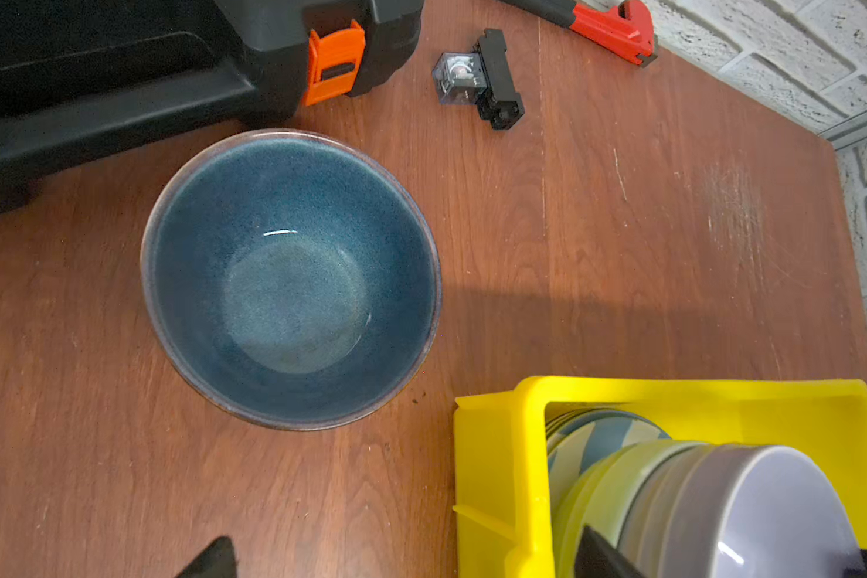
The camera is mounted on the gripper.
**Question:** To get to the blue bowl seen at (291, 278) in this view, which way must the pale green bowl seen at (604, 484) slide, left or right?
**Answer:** left

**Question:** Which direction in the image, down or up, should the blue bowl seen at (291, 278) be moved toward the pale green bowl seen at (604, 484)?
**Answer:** down

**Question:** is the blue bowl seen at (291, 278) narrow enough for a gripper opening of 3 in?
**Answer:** no

